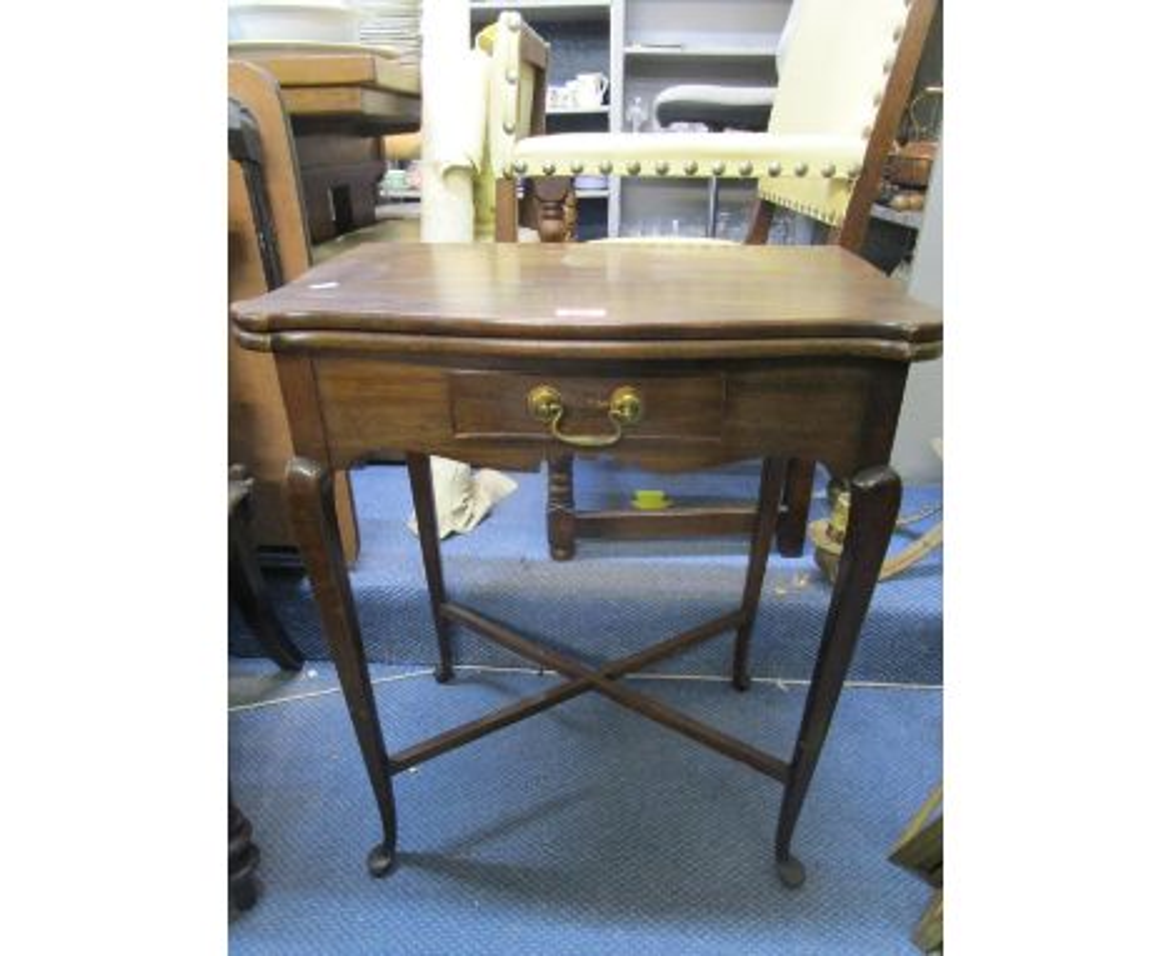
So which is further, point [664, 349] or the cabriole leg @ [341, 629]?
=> the cabriole leg @ [341, 629]
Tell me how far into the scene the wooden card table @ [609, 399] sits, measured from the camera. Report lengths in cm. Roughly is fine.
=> 69 cm
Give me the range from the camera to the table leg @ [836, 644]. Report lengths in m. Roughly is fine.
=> 0.81 m
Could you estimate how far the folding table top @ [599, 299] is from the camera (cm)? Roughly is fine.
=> 74 cm
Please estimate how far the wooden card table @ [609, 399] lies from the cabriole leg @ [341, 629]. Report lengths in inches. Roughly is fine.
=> 14 in
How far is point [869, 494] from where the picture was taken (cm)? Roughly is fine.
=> 72 cm
